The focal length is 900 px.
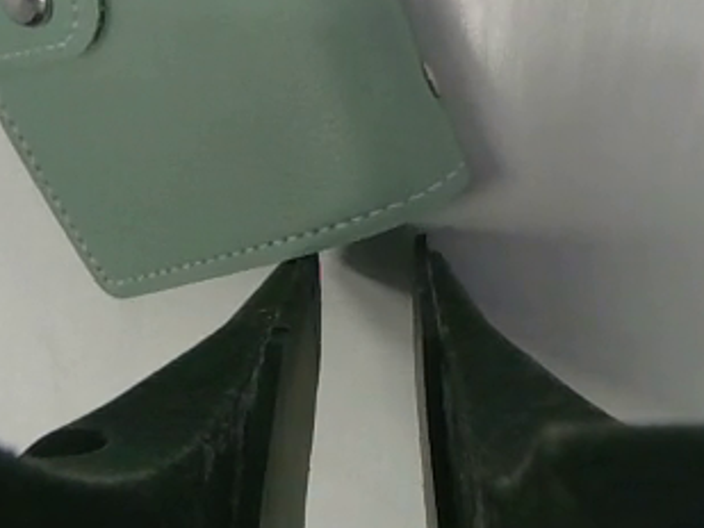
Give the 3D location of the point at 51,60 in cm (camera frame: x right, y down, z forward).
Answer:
(-5.2, -3.5, 15.4)

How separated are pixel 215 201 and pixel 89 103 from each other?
28 millimetres

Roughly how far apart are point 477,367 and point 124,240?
0.311 feet

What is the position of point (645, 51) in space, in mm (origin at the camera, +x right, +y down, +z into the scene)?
(41, -29, 119)

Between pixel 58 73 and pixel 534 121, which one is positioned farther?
pixel 58 73

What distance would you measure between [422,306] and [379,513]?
0.216 ft

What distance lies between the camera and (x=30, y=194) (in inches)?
7.33

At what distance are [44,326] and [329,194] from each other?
9.0cm

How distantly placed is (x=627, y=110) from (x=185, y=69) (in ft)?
0.231

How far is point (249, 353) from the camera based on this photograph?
0.103 m

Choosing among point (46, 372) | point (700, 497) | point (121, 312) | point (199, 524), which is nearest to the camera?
point (700, 497)

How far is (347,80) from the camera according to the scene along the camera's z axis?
13.7 cm

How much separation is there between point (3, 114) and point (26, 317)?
54 millimetres

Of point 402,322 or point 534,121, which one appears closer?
point 534,121

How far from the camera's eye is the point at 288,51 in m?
0.137

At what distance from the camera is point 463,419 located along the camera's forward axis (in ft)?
0.278

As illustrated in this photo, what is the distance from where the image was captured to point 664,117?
0.123 m

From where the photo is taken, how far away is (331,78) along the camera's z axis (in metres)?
0.137

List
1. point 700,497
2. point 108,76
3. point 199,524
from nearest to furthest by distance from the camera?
point 700,497 → point 199,524 → point 108,76

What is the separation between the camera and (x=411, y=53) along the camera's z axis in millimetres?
135

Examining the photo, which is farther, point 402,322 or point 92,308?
point 92,308

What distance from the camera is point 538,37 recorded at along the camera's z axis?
125mm

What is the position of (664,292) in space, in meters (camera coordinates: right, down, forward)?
(0.048, 0.004, 0.136)
